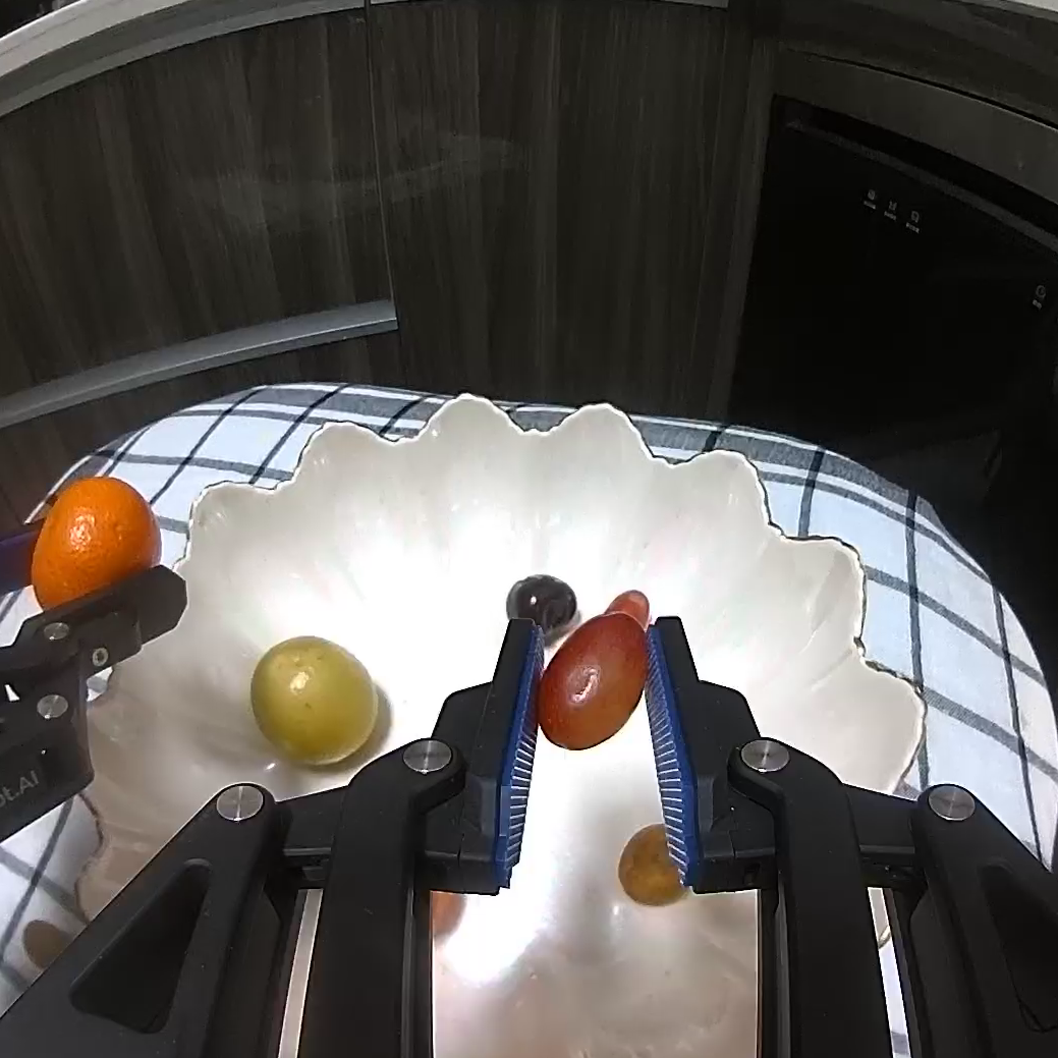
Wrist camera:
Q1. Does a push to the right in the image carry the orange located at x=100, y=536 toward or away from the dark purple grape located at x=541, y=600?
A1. toward

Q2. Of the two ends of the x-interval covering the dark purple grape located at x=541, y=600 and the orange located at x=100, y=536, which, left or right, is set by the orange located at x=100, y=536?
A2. left

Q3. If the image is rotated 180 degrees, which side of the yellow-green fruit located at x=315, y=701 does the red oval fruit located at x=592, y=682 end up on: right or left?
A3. left

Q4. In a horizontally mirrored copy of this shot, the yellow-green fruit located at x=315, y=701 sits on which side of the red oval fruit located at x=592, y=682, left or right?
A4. right

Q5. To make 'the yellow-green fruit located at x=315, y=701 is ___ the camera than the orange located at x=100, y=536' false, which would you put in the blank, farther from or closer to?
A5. closer to

